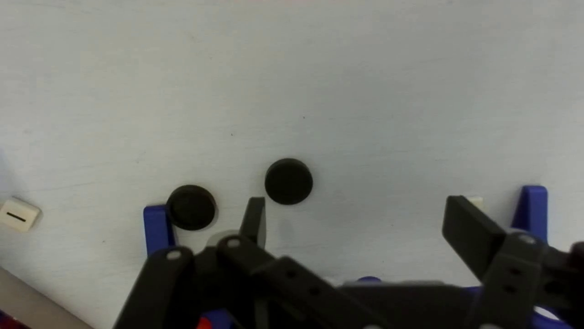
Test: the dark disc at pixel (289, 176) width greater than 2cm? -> Yes
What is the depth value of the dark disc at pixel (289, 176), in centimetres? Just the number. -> 21.3
